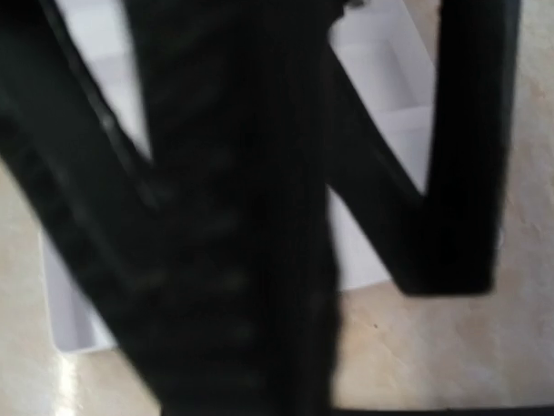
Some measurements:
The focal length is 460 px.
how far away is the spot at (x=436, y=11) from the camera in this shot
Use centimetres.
approximately 36.6 cm
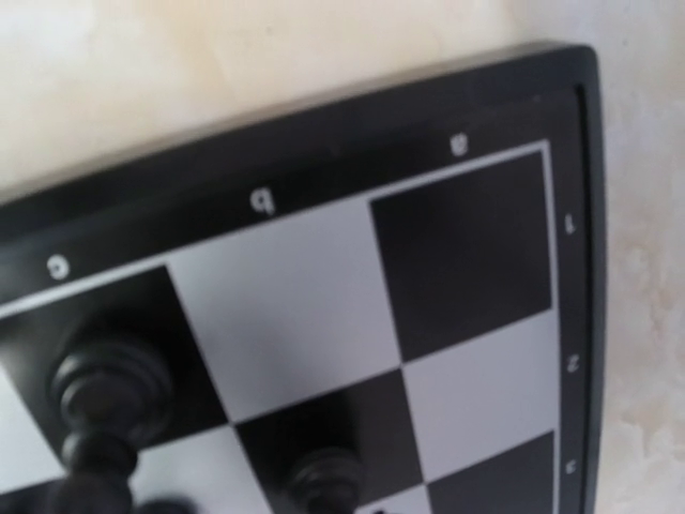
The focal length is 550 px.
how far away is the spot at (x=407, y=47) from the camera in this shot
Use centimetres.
approximately 9.2 cm
